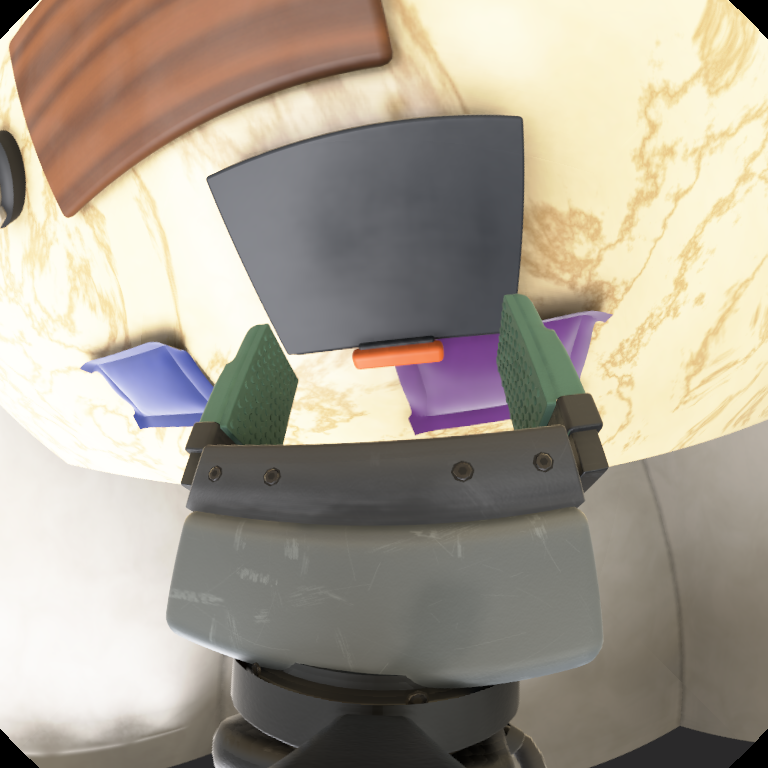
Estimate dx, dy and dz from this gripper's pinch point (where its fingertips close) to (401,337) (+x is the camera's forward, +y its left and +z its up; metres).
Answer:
(0.068, -0.010, 0.012)

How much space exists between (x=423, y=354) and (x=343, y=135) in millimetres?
134

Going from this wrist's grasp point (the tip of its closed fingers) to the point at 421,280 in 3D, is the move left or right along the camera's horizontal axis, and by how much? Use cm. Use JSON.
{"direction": "right", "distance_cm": 1.9}

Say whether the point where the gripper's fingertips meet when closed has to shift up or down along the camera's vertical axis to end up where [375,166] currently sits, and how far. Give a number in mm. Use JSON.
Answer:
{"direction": "up", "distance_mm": 81}

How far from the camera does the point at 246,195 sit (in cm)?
12.5

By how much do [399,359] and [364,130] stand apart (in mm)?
135

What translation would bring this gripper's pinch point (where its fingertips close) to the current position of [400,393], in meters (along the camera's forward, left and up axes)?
(0.165, -0.014, -0.027)

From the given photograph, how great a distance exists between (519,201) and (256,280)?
0.492 feet

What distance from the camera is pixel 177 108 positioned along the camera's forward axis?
9.3 centimetres

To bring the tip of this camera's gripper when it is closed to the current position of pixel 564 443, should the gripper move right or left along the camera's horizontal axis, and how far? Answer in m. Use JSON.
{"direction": "right", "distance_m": 0.038}

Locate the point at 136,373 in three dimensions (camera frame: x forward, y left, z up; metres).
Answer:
(0.260, 0.266, 0.011)

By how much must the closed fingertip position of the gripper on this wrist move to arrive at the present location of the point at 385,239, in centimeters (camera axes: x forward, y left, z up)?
(1.7, 0.1, 5.6)

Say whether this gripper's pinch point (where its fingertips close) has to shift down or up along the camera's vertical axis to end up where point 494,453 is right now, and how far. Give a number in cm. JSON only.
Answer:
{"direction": "down", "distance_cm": 3.3}

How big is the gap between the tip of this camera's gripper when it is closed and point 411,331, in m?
0.067

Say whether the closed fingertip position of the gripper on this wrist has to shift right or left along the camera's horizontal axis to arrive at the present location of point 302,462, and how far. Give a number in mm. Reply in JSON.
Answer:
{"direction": "left", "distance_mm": 21}

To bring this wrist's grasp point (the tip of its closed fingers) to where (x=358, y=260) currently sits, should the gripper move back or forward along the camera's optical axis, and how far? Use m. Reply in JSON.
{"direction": "forward", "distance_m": 0.027}

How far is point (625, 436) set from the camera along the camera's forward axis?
0.362 m

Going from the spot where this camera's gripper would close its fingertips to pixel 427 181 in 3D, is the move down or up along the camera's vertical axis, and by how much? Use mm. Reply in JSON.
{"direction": "up", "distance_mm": 76}

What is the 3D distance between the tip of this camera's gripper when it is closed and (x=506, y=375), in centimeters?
5.1

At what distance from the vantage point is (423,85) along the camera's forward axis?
106 millimetres
